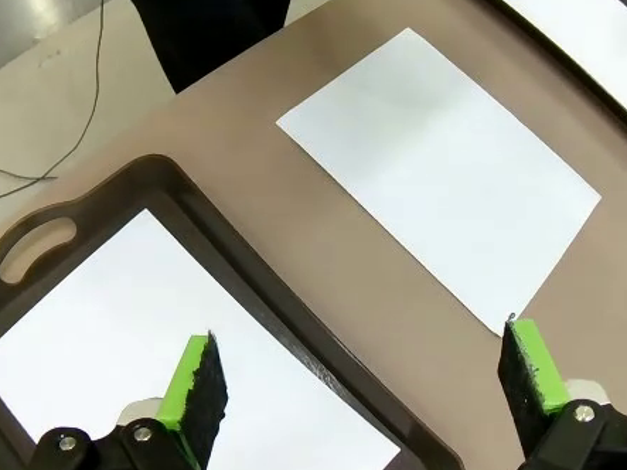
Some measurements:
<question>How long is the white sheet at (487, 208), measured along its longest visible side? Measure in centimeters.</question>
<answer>29.3</answer>
